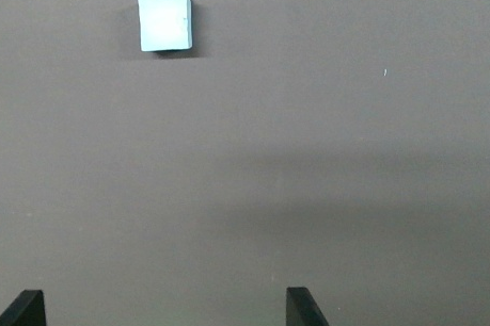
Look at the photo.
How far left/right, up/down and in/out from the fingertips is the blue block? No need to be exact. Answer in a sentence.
The arm brings its fingertips to the blue block by translating the gripper 23 millimeters left, 200 millimeters up and 332 millimeters forward.

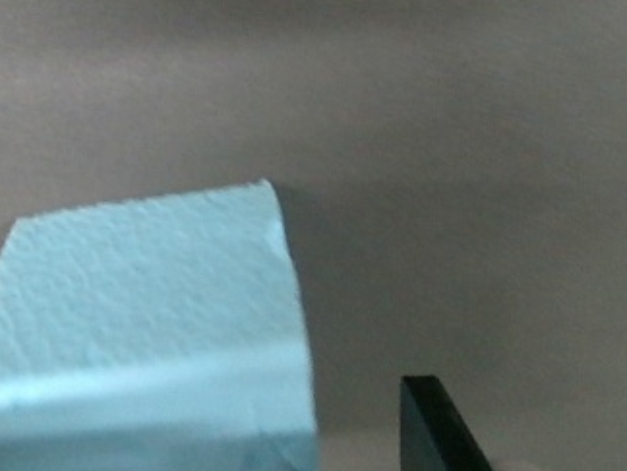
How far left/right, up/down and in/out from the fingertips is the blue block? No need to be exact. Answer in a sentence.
The arm brings its fingertips to the blue block by translating the gripper 5 millimeters left, 28 millimeters up and 52 millimeters back.

